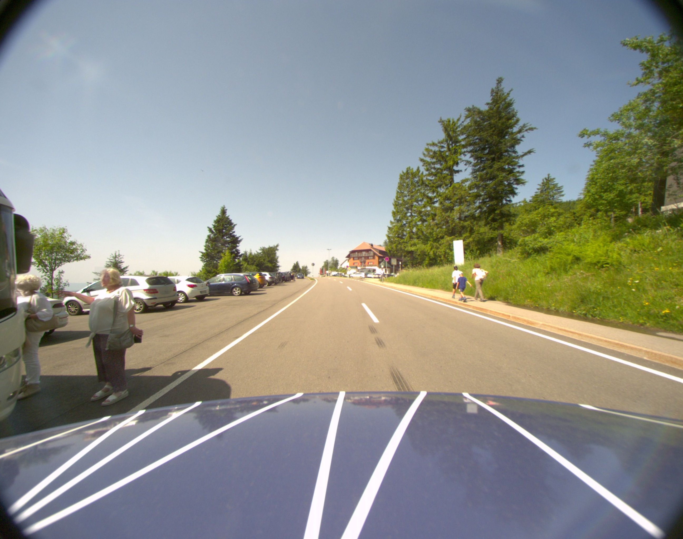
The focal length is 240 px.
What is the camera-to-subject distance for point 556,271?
933cm

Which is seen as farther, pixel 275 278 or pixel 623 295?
pixel 275 278

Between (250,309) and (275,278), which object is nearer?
(250,309)

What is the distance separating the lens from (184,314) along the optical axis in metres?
10.1

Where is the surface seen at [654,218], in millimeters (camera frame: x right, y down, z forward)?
(11306, -1931, 8696)

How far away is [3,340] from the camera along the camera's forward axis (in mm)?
1955

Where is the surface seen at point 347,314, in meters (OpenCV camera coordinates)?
(0.20, 1.59, 9.01)

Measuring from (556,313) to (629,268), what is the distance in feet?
7.59

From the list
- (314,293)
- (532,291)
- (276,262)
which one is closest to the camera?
(532,291)

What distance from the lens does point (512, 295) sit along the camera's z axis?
10507 mm

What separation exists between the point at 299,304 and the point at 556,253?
1140 cm

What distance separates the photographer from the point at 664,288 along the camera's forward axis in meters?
6.45

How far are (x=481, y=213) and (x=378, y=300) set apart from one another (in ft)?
78.3

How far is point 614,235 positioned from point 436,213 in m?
25.9

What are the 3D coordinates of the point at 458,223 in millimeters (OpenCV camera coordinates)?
(14600, -6217, 30299)

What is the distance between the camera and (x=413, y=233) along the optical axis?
3932 cm

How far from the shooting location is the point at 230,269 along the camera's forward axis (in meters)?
29.1

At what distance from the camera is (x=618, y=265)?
7.60 m

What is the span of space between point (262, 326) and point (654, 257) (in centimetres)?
1217

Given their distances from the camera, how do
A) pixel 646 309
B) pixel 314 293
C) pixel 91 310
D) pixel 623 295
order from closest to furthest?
pixel 91 310, pixel 646 309, pixel 623 295, pixel 314 293

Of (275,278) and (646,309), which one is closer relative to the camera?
(646,309)

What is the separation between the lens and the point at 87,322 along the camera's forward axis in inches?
115

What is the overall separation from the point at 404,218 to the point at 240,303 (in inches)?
1352
